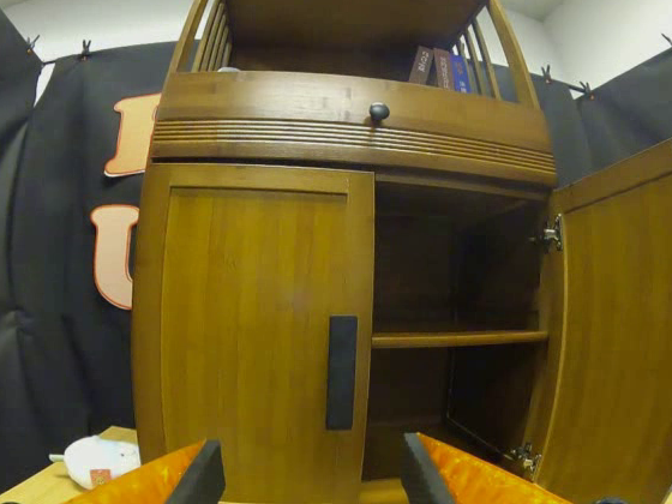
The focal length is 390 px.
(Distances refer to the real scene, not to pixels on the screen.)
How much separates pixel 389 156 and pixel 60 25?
159.5 cm

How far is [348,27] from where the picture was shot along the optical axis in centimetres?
79.9

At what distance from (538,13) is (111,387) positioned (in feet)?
9.184

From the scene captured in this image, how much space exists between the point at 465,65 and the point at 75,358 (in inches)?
55.48

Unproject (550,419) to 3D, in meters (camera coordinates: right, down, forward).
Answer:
(0.310, 0.264, 0.437)

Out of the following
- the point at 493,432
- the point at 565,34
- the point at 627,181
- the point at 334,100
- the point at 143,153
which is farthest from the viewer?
the point at 565,34

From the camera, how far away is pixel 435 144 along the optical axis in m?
0.490

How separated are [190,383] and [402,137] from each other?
443 mm

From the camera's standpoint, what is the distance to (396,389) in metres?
0.847

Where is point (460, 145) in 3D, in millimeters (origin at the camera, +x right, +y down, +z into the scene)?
(173, -167, 495)

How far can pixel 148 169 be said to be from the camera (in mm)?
426

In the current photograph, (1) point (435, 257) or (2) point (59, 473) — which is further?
(1) point (435, 257)

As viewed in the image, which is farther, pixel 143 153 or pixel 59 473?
pixel 143 153

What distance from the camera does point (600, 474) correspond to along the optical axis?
1.025ft

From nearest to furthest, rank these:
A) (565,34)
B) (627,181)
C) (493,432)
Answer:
(627,181)
(493,432)
(565,34)

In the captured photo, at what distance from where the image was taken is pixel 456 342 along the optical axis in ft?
1.549

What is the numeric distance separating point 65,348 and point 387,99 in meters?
1.142

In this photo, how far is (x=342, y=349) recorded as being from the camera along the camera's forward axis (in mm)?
409

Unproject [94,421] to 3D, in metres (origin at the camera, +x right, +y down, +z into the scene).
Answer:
(-0.779, 0.620, 0.948)

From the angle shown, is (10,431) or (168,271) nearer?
(168,271)

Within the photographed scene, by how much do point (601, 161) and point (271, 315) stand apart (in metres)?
1.307

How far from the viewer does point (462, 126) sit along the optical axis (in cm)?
50.1

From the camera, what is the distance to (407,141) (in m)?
0.484
